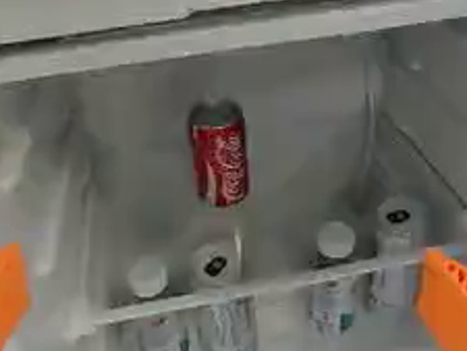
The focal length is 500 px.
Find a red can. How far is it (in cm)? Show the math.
Location: (221, 154)
Edges: (214, 103), (224, 207)
Span in pixels = √((224 − 214)² + (207 − 103)²) = 104 px
Physical span ≈ 11.3 cm
Distance from the camera = focal length × physical span ÷ span in pixels = 500 × 11.3 ÷ 104 = 54.3 cm
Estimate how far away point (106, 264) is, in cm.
56.9
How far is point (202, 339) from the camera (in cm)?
53.9
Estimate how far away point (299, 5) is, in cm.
31.0
